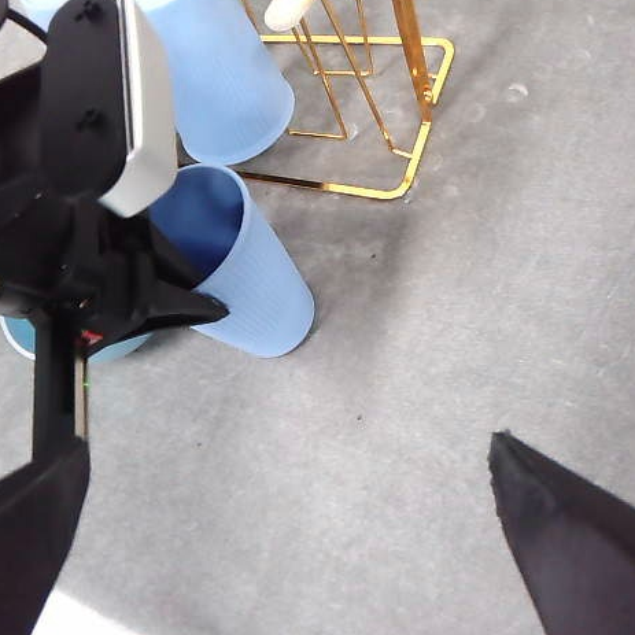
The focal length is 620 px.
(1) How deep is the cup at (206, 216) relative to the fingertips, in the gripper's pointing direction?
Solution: Around 0.213 m forward.
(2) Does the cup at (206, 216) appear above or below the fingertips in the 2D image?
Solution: The cup at (206, 216) appears above the fingertips in the 2D image.
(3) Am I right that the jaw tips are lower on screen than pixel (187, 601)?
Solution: No.
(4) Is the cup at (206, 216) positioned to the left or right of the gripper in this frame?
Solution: Easy: left.
